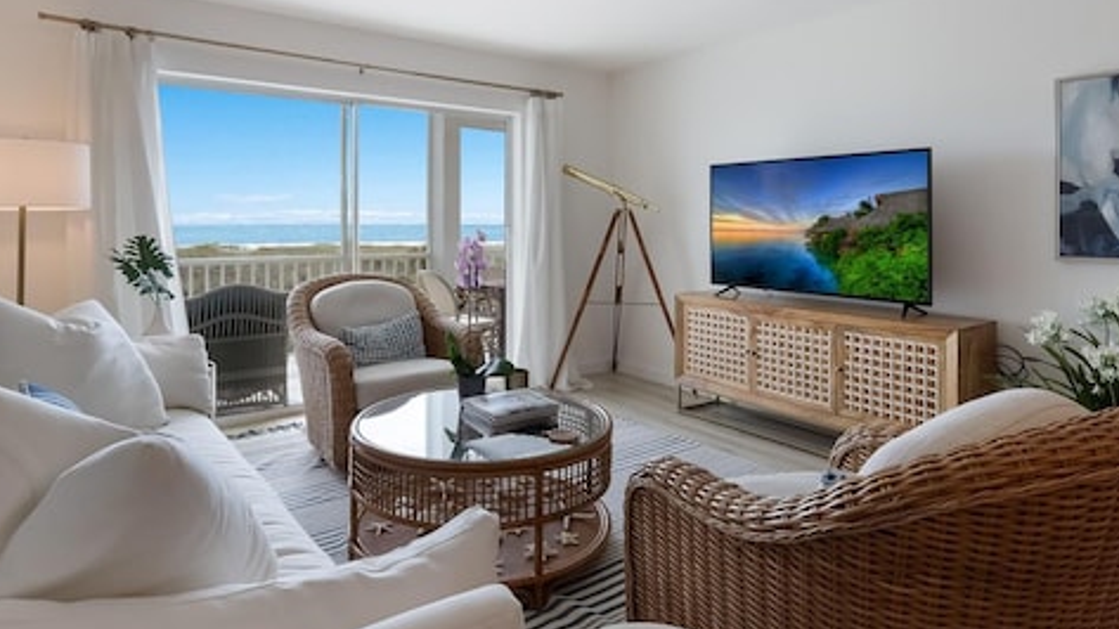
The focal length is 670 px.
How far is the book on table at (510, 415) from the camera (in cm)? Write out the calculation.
Endpoints: (461, 415), (559, 409)
Real size ~ 35.2 cm
Size in the image = sqrt((559 - 461)**2 + (415 - 409)**2) = 98 px
Distance from the camera = focal length * real size / size in the image = 670 * 35.2 / 98 = 240.7 cm
